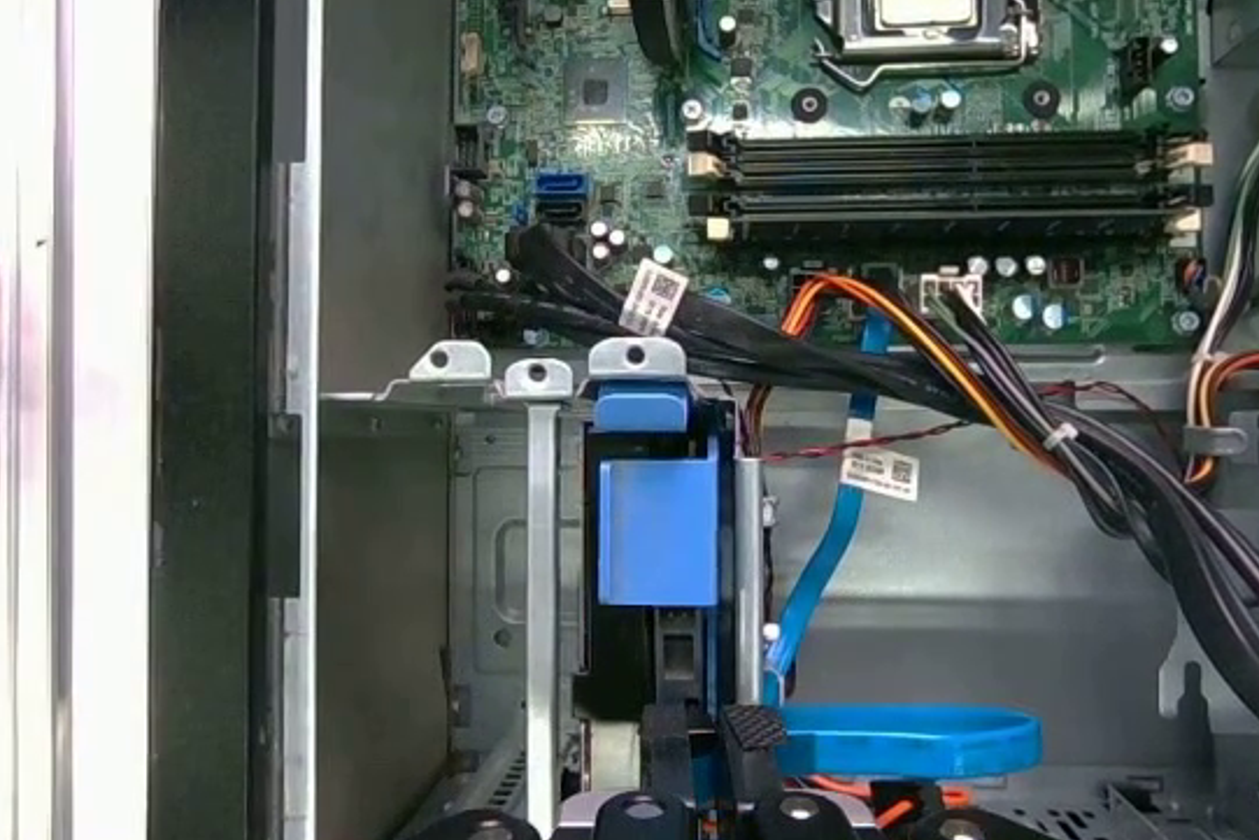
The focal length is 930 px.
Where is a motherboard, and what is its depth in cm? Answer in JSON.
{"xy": [892, 54], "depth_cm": 30.3}
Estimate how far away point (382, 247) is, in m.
0.224
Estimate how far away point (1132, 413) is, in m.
0.302
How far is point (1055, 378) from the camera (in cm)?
30.3
